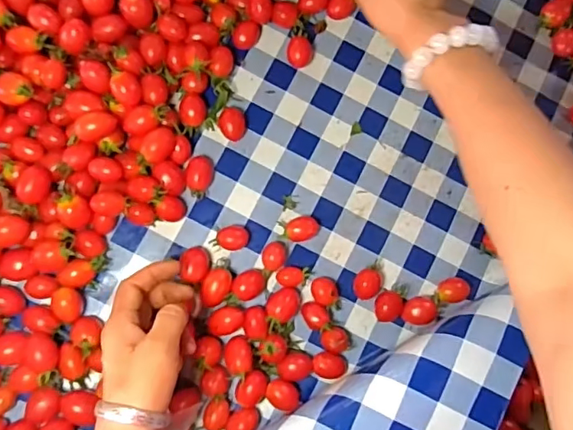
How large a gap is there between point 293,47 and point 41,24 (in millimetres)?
217

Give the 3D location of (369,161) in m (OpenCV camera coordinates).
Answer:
(0.079, -0.051, 0.503)

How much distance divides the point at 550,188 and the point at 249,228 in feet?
0.85

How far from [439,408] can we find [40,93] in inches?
16.17

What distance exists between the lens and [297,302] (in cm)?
46.6

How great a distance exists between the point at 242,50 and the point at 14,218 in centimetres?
24.7

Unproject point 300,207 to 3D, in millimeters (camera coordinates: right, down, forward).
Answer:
(13, -7, 490)

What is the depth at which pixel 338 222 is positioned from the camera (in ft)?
1.62

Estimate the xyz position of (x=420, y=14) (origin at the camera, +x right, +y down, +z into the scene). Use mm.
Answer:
(100, -150, 395)

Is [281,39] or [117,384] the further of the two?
[281,39]

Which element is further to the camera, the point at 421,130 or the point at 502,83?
the point at 421,130

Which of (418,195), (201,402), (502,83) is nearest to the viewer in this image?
(502,83)

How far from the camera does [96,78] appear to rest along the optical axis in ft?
1.48

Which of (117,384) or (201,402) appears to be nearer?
(117,384)

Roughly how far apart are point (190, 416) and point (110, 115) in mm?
258

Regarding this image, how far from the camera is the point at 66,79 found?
456 millimetres

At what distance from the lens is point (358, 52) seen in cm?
51.7

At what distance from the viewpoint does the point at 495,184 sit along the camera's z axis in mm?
344

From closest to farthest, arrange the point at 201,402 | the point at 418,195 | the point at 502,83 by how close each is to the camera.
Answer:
the point at 502,83 < the point at 201,402 < the point at 418,195

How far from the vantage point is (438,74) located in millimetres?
376

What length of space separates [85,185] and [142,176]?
4.8 centimetres

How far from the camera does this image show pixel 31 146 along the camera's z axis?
0.47 metres

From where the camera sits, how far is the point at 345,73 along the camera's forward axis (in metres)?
0.51
